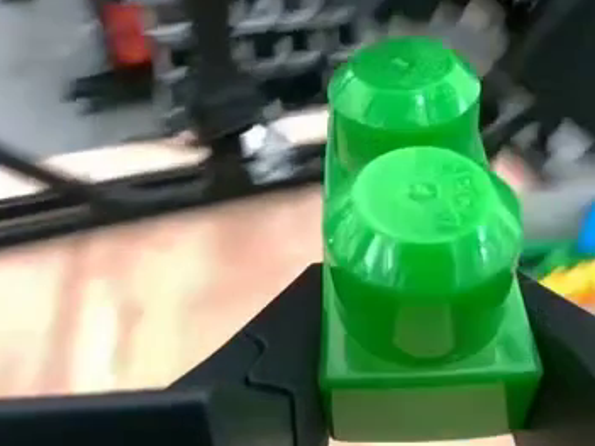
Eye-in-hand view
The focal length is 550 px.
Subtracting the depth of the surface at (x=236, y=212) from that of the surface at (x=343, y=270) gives -60 centimeters.
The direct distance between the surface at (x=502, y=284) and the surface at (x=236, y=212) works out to 61 centimeters.
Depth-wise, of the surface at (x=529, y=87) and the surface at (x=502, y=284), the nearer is the surface at (x=502, y=284).
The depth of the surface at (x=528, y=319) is 8 centimeters.
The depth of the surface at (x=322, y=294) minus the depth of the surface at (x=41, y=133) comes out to -243 centimeters.
